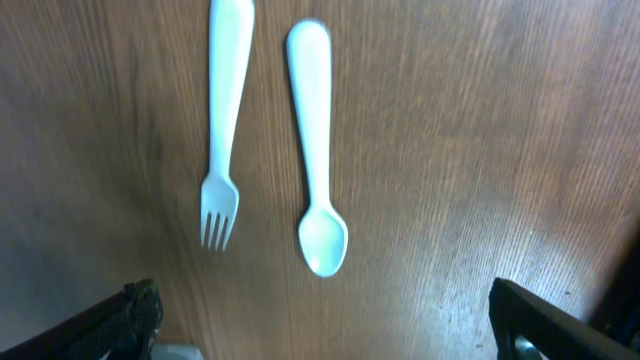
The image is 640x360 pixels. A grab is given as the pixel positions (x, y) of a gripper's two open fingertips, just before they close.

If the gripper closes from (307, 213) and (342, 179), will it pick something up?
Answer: No

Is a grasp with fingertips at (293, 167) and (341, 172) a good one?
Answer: Yes

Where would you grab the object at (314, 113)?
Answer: [[289, 169], [346, 169]]

